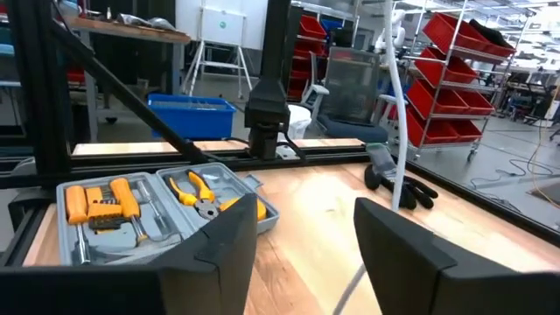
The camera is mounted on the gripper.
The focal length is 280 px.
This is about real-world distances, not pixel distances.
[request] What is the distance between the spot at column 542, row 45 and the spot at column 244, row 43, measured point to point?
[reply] 4.48 meters
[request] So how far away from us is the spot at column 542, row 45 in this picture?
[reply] 4.16 meters
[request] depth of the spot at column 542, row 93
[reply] 4.56 meters
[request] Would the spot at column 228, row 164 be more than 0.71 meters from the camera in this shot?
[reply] no
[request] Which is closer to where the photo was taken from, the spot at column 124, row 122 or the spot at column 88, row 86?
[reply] the spot at column 88, row 86
